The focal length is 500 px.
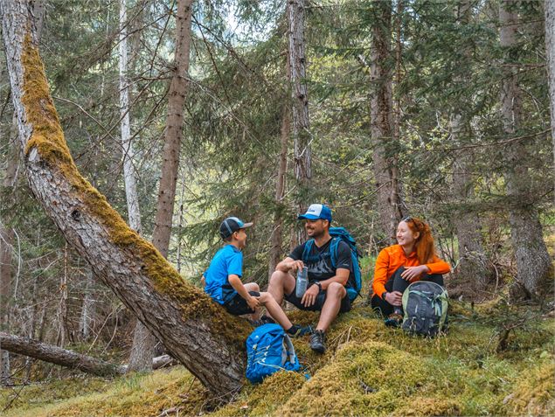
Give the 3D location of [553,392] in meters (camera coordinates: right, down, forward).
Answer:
(1.73, 1.15, 3.10)

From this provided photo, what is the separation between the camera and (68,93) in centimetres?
1104

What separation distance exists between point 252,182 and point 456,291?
5357 millimetres

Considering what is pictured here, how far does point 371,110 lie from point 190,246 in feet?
16.3

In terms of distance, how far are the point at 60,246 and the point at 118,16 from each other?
9.11 metres

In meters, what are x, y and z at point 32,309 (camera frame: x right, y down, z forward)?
(-6.07, 2.49, 12.31)

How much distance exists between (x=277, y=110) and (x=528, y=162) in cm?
488

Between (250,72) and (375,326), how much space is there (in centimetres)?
575

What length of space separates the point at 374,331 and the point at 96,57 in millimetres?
6440

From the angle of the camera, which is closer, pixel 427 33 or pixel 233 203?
pixel 427 33

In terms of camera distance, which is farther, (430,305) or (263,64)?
(263,64)

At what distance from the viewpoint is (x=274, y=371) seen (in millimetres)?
4766

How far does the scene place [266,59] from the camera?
11.3m

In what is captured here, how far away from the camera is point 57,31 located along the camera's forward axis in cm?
1415

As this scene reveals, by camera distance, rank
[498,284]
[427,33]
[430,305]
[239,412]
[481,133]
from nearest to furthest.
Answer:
[239,412]
[430,305]
[427,33]
[481,133]
[498,284]

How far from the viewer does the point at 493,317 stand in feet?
17.1

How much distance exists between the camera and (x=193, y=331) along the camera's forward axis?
4656 mm

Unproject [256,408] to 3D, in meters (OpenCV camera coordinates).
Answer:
(-0.19, 1.78, 4.41)

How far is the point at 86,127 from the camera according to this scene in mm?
11695

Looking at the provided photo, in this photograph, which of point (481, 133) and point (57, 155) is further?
point (481, 133)

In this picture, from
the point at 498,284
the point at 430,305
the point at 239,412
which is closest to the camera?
the point at 239,412

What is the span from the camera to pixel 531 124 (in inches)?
329

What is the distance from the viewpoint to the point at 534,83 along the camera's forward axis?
27.0 feet
